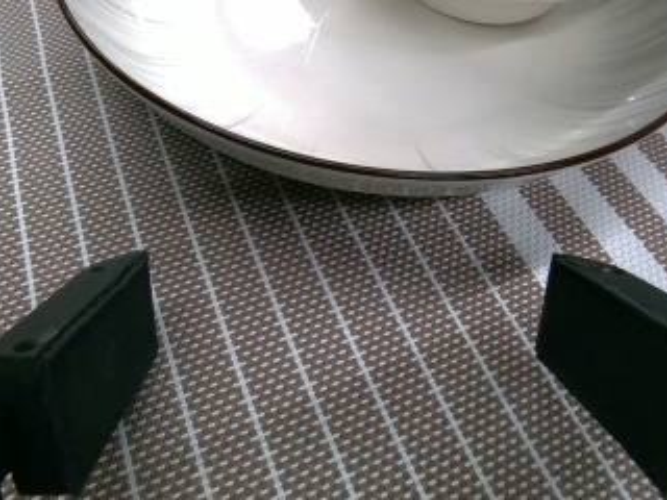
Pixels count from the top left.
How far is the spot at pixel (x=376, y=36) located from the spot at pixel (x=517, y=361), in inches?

4.1 inches

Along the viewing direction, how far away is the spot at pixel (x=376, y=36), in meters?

0.144 meters

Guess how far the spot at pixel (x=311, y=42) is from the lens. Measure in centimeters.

13.9 centimeters

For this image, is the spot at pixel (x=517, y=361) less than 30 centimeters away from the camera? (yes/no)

yes

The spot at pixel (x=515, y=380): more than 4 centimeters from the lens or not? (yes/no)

yes

